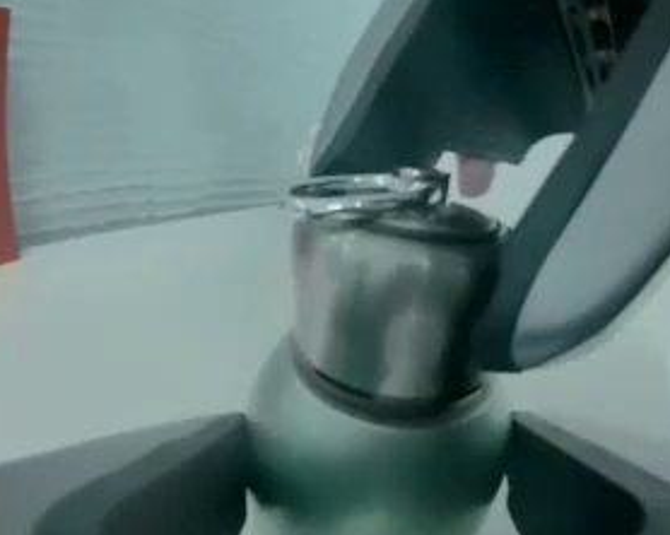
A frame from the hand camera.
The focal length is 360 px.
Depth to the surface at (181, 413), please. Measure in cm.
It's roughly 19.5 centimetres from the lens.
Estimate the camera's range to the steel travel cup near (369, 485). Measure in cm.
About 6.3 centimetres from the camera.
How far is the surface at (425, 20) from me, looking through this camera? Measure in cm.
8.4 centimetres.
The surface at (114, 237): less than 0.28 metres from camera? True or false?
False.
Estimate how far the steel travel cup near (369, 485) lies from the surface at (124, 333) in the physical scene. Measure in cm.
Somewhere around 25.1 centimetres.
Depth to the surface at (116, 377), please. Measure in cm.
I'd estimate 21.2 centimetres.
